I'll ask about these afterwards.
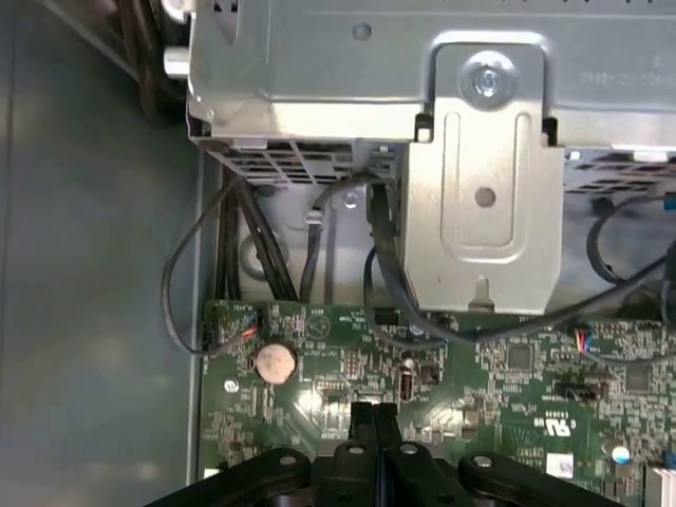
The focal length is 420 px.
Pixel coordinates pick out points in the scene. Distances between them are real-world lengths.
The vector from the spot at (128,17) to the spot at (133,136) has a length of 1.6 inches.
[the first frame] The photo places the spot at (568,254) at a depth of 8.8 inches.
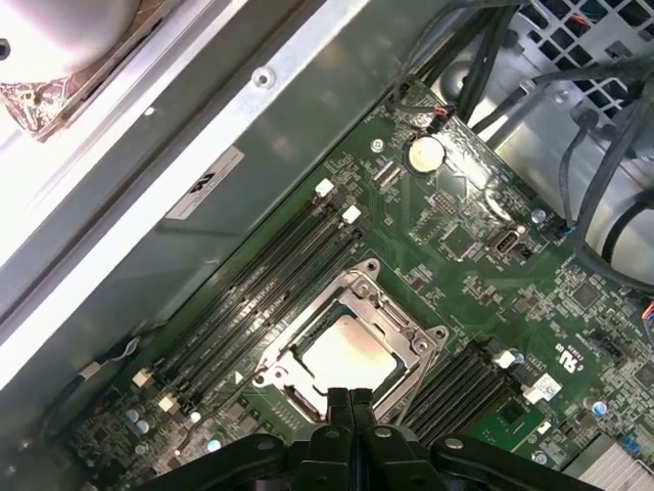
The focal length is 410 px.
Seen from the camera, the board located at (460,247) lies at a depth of 9.2 inches.
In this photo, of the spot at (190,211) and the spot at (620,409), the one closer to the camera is the spot at (190,211).
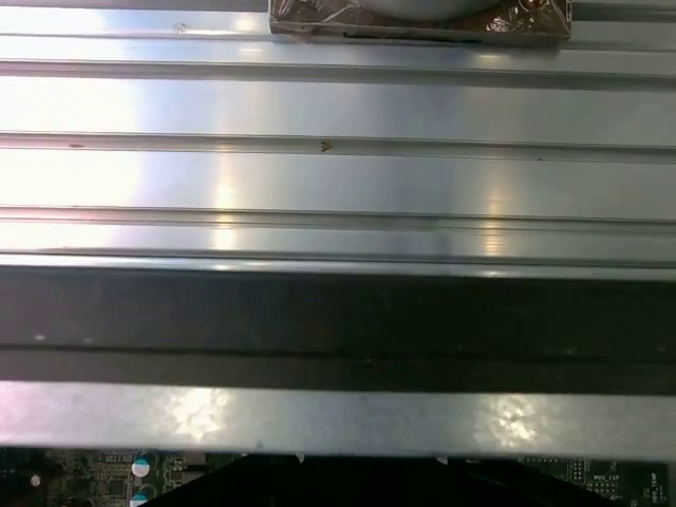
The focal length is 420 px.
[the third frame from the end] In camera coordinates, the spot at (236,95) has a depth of 5.3 inches.
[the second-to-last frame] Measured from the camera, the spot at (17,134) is 10.4 inches away.
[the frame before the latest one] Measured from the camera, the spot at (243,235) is 9.2 inches away.
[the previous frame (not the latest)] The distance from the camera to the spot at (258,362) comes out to 9.4 inches.
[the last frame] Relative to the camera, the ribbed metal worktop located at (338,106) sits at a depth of 8.9 inches.
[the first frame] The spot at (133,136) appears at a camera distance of 6.1 inches.
